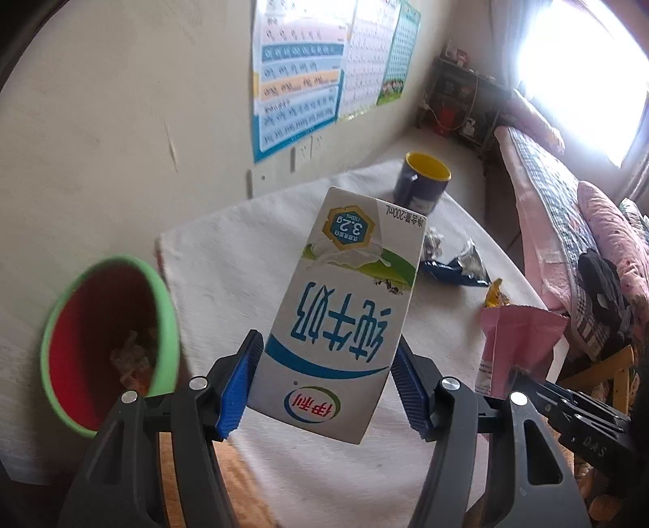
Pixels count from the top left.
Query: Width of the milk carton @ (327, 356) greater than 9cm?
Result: Nope.
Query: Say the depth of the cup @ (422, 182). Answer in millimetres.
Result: 351mm.
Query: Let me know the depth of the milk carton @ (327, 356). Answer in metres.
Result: 0.094m.
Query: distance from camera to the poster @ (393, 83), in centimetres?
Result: 94.1cm.
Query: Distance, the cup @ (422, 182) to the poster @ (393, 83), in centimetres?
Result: 101.6cm.
